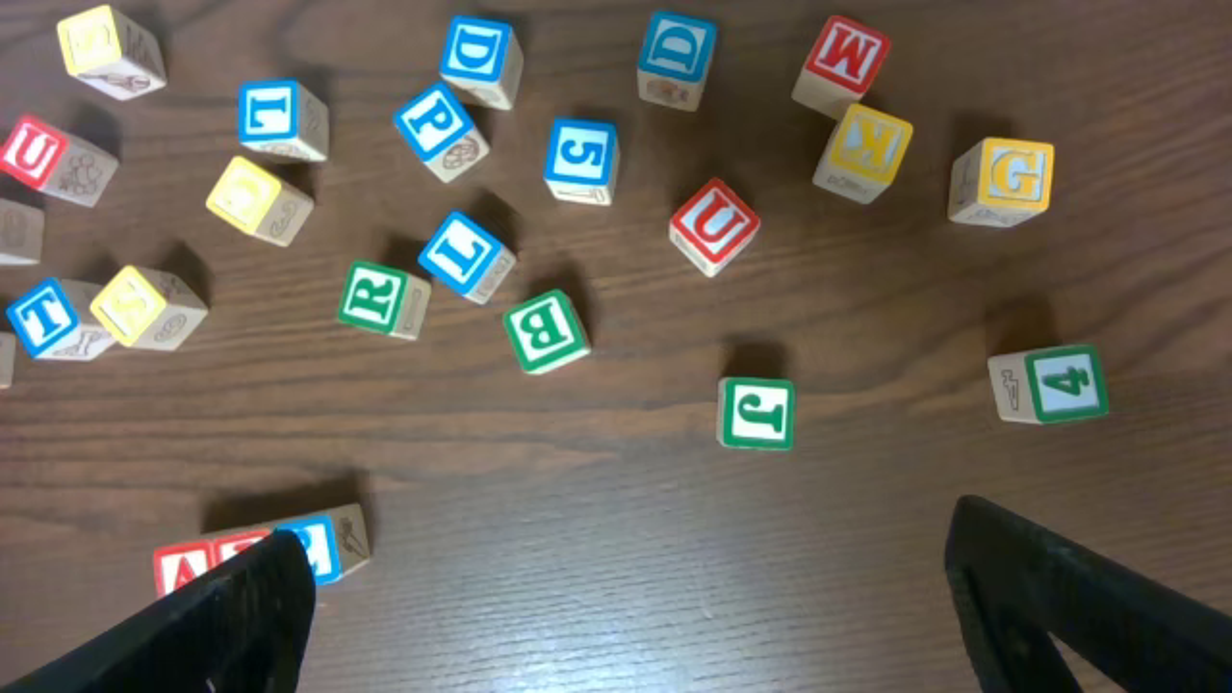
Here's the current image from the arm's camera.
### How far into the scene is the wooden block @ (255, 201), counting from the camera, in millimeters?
298 mm

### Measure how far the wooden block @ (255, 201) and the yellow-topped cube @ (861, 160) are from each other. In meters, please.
0.283 m

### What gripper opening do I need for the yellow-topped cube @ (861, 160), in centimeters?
3.2 cm

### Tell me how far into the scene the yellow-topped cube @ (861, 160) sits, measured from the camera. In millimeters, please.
277 mm

